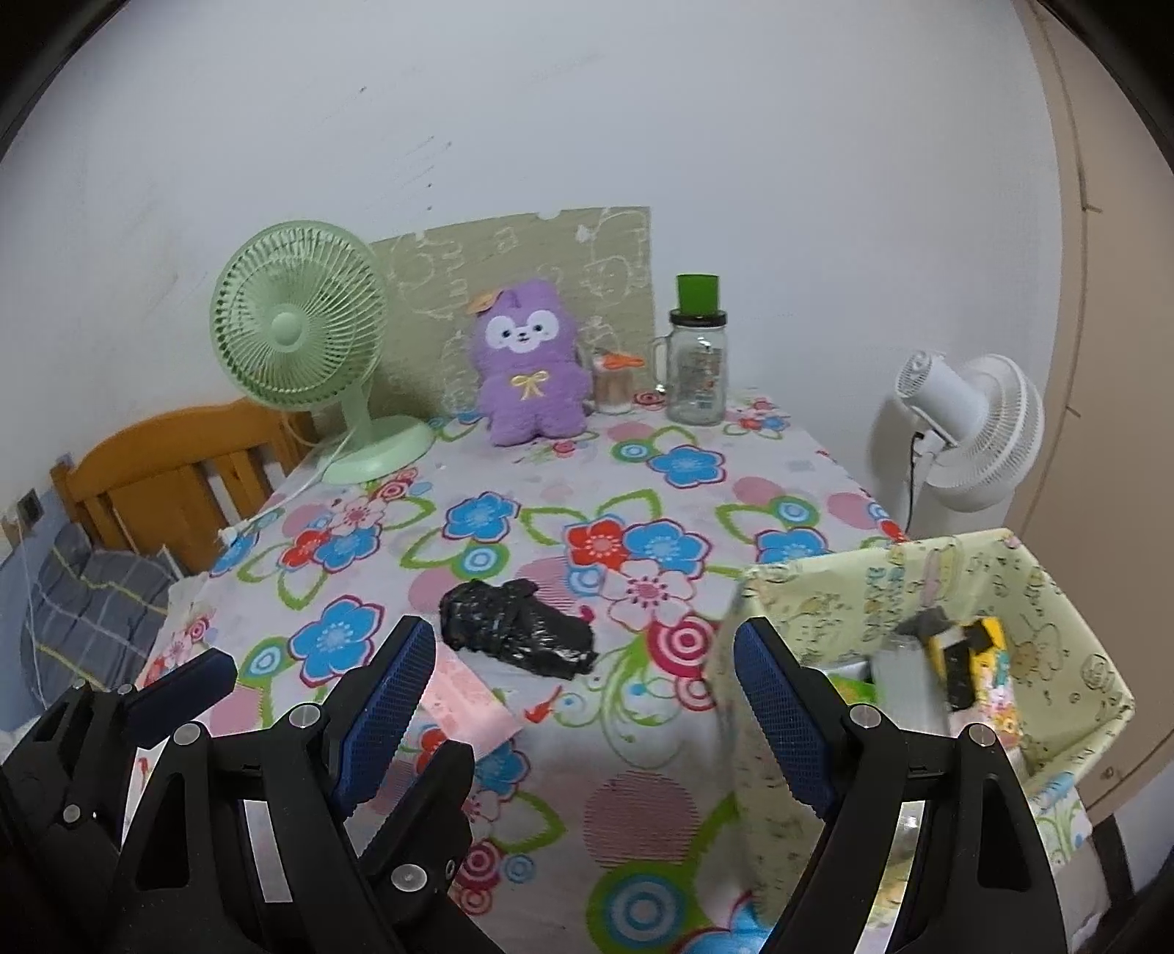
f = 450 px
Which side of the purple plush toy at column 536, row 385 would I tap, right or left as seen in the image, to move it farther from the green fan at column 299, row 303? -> Left.
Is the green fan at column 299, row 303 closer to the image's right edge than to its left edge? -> No.
